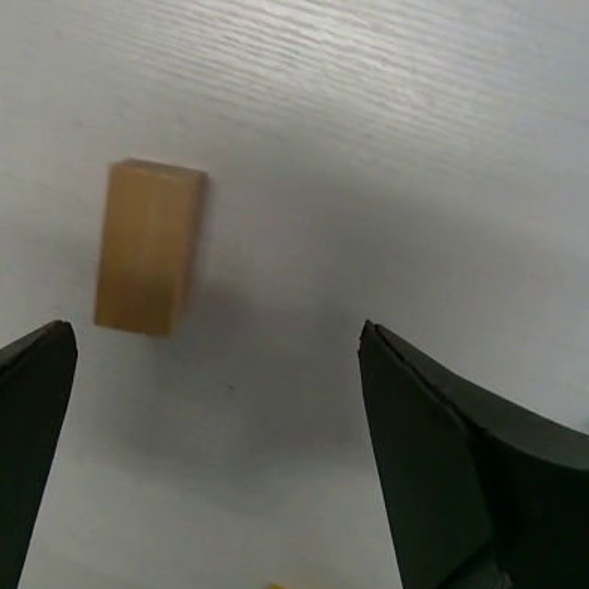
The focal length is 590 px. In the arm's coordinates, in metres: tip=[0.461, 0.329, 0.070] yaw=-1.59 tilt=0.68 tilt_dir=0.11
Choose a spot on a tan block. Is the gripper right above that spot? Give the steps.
Tan block: at (156, 201)
Going straight down, the gripper lands at: (238, 289)
Offset right in the image: about -0.021 m
Offset up in the image: about 0.032 m
Image right, in the arm's axes = (cos(yaw), sin(yaw)) = (cos(-1.59), sin(-1.59)) = (-0.019, -1.000)
Image up, in the arm's axes = (-sin(yaw), cos(yaw)) = (1.000, -0.019)
Move = offset right * image right + offset up * image up = -0.021 * (-0.019, -1.000) + 0.032 * (1.000, -0.019) = (0.032, 0.020) m
New position = tip + move = (0.461, 0.329) + (0.032, 0.020) = (0.493, 0.349) m
Length of the move = sqrt(0.032^2 + 0.020^2) = 0.038 m
Lined up (within 0.02 m)? 0.038 >= 0.02, so no
